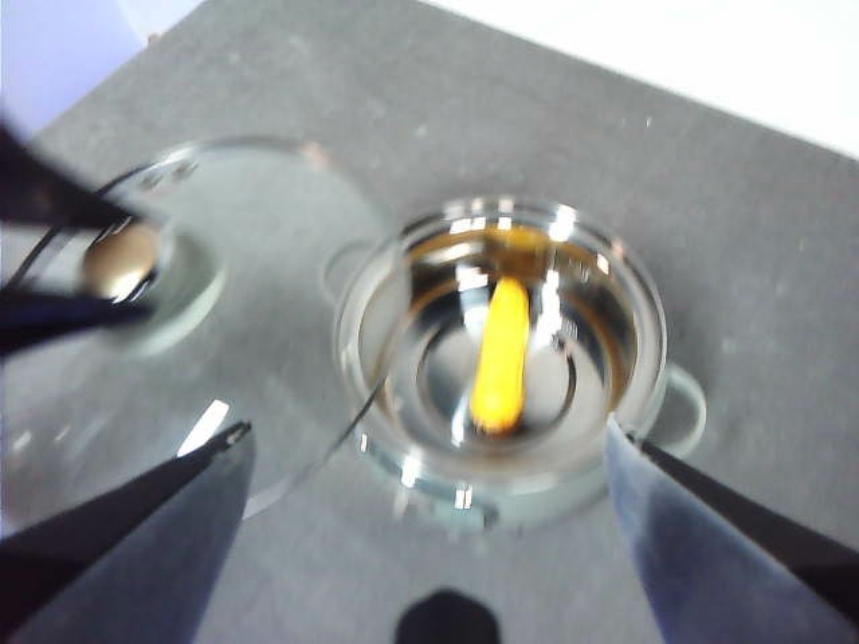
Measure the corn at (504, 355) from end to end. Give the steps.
True size ~ 12.8 cm
Opposite edges: (491, 434), (518, 281)
Size in the image = sqrt((518 - 491)**2 + (434 - 281)**2) = 155 px
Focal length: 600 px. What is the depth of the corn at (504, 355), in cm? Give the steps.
Depth = focal length * true size / size in the image = 600 * 12.8 / 155 = 49.5 cm
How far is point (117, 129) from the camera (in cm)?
76.6
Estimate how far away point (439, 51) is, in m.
0.78
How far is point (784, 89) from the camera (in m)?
0.63
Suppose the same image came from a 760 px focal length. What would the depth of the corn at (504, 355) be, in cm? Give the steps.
Depth = focal length * true size / size in the image = 760 * 12.8 / 155 = 62.8 cm
